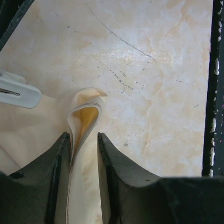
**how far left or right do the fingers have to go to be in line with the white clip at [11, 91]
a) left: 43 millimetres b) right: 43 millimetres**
a

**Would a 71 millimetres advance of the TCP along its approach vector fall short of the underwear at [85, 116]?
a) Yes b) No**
b

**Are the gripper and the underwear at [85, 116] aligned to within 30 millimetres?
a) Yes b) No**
a

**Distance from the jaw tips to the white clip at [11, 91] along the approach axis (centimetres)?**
0.5 centimetres

